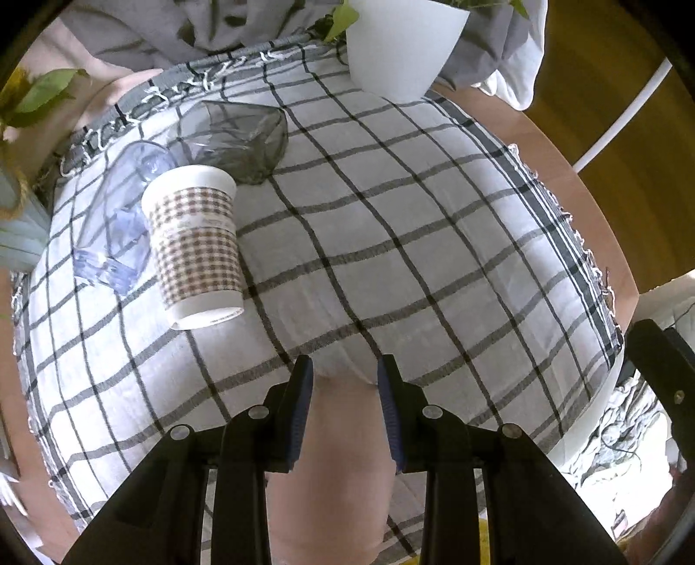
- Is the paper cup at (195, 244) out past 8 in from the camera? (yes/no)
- no
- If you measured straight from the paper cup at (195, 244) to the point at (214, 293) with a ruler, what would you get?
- 31 mm
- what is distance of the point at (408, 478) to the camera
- 154 mm
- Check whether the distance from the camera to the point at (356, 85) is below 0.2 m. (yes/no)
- no
